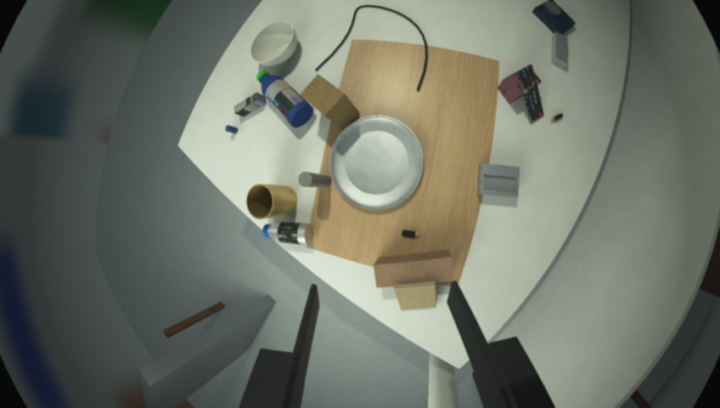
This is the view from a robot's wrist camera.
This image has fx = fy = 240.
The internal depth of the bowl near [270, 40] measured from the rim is 2.3 inches.
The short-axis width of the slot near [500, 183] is 1.1 inches.
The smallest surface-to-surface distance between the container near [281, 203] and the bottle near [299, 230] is 0.5 inches.
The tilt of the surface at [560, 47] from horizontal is 1 degree.
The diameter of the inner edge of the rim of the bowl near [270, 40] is 4.4 inches.
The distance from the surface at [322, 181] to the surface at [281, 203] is 3.4 inches.
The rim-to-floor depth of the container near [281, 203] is 3.5 inches.
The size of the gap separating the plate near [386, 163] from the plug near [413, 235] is 1.9 inches.
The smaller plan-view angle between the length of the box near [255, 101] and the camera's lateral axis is 16 degrees.
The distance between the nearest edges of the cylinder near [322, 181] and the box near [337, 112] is 3.7 inches.
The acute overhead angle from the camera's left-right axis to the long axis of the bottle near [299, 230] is 1 degree.
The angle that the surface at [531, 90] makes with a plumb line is 51 degrees.
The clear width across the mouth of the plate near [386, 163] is 6.8 inches.
